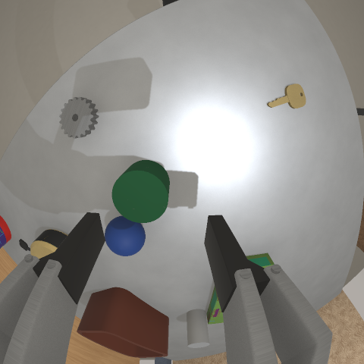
(1) What's the distance between the ball at <124, 237> and the gear at <83, 119>? I need it in centimeters.
Solution: 10.7
(2) How far into the scene is the ball at <124, 237>, counting from the camera? I need it in centimeters.
Solution: 13.4
(3) Checking: how far is point <164, 39> from my camera right now? I need it in centimeters.
Solution: 11.3
(4) Camera-to-bin at <125, 324> range? I need it in centimeters.
Solution: 16.2
